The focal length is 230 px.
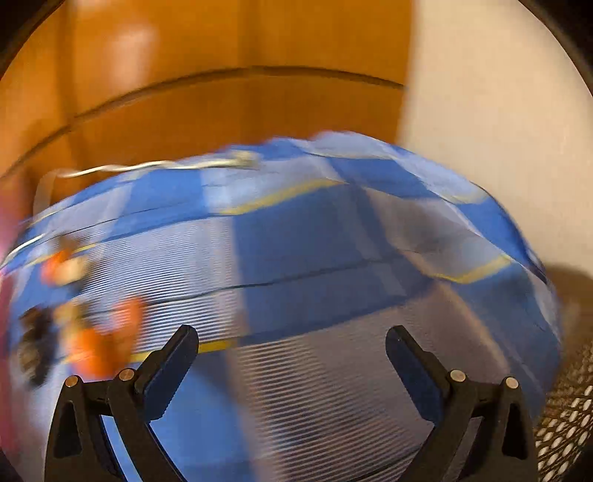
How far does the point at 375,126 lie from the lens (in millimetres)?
466

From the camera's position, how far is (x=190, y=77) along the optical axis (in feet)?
0.93

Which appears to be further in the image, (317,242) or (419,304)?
(317,242)

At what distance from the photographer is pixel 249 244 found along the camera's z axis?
19.2 centimetres

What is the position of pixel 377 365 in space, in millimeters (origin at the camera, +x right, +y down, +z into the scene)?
(53, 67, 125)

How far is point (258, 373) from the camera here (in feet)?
0.40

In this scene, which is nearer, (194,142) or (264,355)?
(264,355)

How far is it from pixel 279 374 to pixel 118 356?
0.12 m

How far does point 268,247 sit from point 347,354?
0.11 meters

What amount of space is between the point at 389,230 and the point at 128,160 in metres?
0.49

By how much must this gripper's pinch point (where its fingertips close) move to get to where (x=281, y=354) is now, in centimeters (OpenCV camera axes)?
(-0.8, 2.2, 0.2)

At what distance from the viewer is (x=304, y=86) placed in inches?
14.15

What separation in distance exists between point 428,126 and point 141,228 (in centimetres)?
60.1

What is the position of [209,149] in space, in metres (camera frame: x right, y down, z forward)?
(-0.168, -0.223, 0.406)

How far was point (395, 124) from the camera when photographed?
47.2cm

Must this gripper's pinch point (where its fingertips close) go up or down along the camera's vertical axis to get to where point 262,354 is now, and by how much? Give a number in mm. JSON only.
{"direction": "down", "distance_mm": 22}

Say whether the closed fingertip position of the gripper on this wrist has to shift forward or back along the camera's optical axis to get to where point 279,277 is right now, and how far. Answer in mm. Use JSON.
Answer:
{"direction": "forward", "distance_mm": 42}

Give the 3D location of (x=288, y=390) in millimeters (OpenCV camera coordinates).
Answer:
(-2, 75, 115)

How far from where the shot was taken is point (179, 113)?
0.33 m

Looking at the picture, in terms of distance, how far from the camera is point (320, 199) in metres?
0.23

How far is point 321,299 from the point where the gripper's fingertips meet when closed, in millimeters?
37

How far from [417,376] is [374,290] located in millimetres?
97

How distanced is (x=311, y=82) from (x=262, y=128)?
0.14m

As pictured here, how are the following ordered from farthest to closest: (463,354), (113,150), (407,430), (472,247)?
(113,150) > (472,247) > (463,354) > (407,430)

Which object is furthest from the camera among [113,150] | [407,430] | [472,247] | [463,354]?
[113,150]

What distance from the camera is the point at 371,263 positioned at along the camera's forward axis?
18.3cm

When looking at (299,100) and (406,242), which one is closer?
(406,242)
